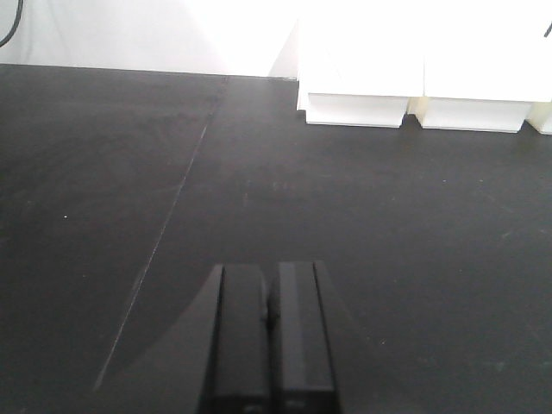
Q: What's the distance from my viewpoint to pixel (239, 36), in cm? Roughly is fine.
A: Approximately 73 centimeters.
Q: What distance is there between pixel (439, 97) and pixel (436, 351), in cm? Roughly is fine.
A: Approximately 35 centimeters.
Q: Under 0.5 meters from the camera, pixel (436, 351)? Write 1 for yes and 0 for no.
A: 1
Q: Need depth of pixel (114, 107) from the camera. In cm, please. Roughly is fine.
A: Estimated at 61 centimeters.
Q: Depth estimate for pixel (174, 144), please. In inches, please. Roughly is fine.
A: It's roughly 20 inches from the lens.
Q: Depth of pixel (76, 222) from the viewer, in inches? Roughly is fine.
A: Roughly 15 inches.
